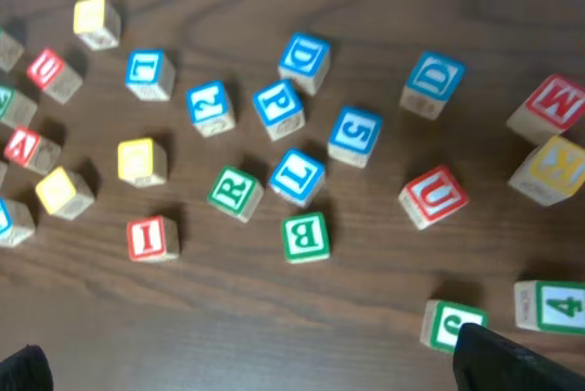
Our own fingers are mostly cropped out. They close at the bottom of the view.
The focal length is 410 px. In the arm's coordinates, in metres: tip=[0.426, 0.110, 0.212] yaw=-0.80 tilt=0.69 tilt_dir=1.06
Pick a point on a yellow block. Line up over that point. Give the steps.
Yellow block: pixel (563, 167)
Spot straight below the gripper: (307, 335)
Gap right in the image ≈ 0.165 m
Gap up in the image ≈ 0.106 m
Image right, in the arm's axes = (cos(yaw), sin(yaw)) = (cos(-0.80), sin(-0.80)) = (0.697, -0.717)
Image up, in the arm's axes = (-sin(yaw), cos(yaw)) = (0.717, 0.697)
Move = gap right * image right + gap up * image up = 0.165 * (0.697, -0.717) + 0.106 * (0.717, 0.697) = (0.191, -0.044) m
Goal = tip + move = (0.426, 0.110) + (0.191, -0.044) = (0.617, 0.066) m
Distance to move = sqrt(0.191^2 + (-0.044)^2) = 0.196 m
Lined up to begin with (within 0.02 m)? 0.196 >= 0.02, so no
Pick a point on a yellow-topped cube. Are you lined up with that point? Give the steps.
Yellow-topped cube: pixel (141, 155)
Spot straight below the gripper: (307, 335)
Gap right in the image ≈ -0.126 m
Gap up in the image ≈ 0.137 m
Image right, in the arm's axes = (cos(yaw), sin(yaw)) = (cos(-0.80), sin(-0.80)) = (0.697, -0.717)
Image up, in the arm's axes = (-sin(yaw), cos(yaw)) = (0.717, 0.697)
Move = gap right * image right + gap up * image up = -0.126 * (0.697, -0.717) + 0.137 * (0.717, 0.697) = (0.010, 0.186) m
Goal = tip + move = (0.426, 0.110) + (0.010, 0.186) = (0.436, 0.296) m
Distance to move = sqrt(0.010^2 + 0.186^2) = 0.186 m
Lined up (within 0.02 m)? 0.186 >= 0.02, so no
